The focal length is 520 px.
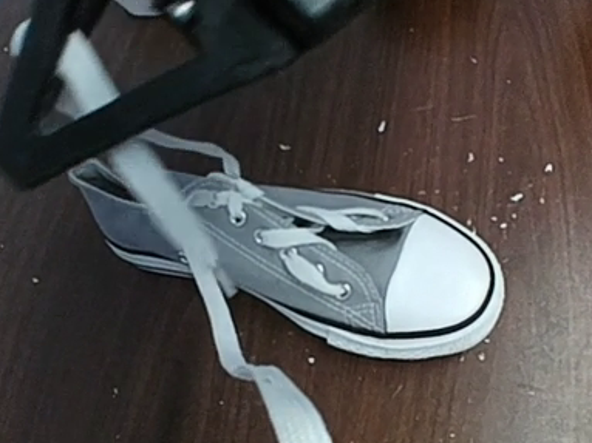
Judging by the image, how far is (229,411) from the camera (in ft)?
0.93

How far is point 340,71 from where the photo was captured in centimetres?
38.4

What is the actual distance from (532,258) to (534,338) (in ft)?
0.16

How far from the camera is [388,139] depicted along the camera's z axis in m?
0.35

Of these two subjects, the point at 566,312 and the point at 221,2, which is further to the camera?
the point at 566,312

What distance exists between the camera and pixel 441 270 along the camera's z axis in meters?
0.25

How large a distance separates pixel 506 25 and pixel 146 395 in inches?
15.04

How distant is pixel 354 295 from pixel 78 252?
21.3 cm

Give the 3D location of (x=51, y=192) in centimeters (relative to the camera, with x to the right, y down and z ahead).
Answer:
(-19.6, -2.5, 38.6)

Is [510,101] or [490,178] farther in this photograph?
[510,101]

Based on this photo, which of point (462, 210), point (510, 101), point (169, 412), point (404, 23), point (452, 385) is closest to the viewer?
point (452, 385)

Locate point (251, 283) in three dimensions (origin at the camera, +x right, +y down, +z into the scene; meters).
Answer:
(-0.024, 0.032, 0.272)

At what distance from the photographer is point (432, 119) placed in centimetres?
34.8

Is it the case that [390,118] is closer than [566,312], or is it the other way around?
[566,312]

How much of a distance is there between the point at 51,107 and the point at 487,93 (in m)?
0.31

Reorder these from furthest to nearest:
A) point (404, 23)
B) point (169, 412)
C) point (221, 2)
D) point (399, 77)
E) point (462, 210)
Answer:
point (404, 23) > point (399, 77) > point (462, 210) > point (169, 412) > point (221, 2)

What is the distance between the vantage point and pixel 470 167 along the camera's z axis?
325mm

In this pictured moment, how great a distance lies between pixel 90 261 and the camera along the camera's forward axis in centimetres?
34.8

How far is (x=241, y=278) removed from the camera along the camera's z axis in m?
0.27

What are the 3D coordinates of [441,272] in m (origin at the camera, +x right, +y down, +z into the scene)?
(0.072, 0.025, 0.251)

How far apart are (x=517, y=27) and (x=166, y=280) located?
0.33 m

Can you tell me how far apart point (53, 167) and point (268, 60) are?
0.194ft

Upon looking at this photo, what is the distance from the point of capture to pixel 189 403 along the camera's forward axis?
289mm
